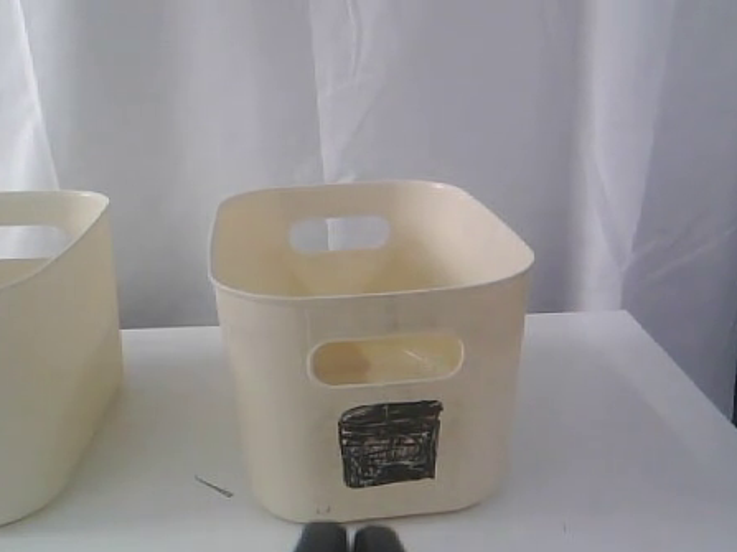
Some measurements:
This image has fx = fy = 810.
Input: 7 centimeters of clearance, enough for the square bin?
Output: nope
